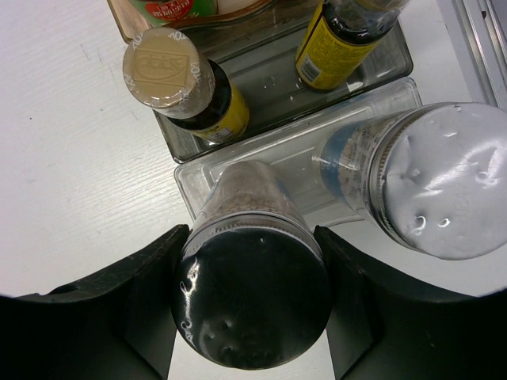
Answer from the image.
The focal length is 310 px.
Straight-line range from the fingertips to the silver-topped cylinder at (253, 317): 56mm.
